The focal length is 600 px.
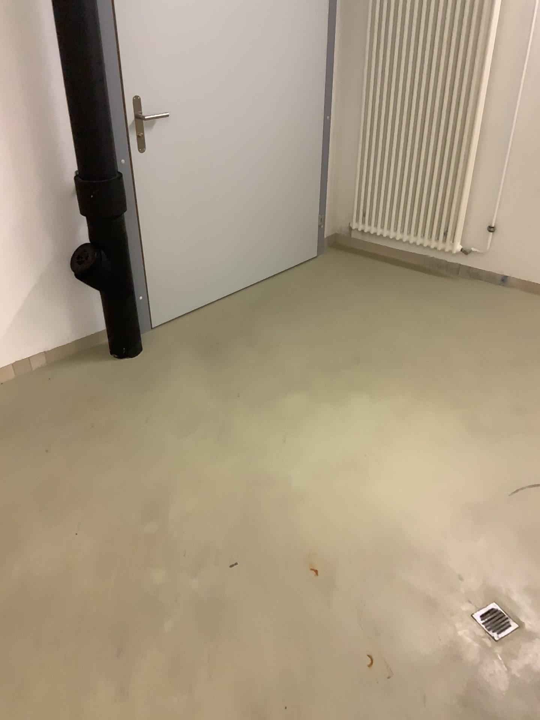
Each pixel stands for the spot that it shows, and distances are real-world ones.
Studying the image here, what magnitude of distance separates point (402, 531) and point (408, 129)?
237 centimetres

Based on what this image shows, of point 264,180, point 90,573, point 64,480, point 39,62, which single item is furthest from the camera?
point 264,180

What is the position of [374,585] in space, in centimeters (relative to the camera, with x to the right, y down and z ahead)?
(31, 68, 175)

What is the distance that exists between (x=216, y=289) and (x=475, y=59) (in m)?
1.77

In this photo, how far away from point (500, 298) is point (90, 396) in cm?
227

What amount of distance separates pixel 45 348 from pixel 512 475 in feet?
6.66

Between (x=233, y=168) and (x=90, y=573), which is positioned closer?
(x=90, y=573)

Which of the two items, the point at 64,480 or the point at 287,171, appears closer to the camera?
the point at 64,480

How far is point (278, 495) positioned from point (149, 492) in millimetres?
447

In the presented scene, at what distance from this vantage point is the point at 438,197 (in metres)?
3.44

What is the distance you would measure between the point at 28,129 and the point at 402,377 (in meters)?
1.85

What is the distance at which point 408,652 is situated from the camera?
158 cm

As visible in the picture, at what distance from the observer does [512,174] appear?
3.21m

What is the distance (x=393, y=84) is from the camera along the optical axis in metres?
3.34

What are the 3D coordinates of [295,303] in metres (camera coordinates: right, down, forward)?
(0.15, -0.27, 3.32)

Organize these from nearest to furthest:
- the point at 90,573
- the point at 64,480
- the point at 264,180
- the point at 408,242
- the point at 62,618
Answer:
the point at 62,618 → the point at 90,573 → the point at 64,480 → the point at 264,180 → the point at 408,242

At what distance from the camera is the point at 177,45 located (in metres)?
2.57

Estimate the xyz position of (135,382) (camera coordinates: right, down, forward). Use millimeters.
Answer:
(-590, 134, 2645)

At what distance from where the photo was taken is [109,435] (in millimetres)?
2326

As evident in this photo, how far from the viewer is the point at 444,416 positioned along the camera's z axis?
2.44 m

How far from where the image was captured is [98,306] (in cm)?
280

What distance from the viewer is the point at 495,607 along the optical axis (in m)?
1.69
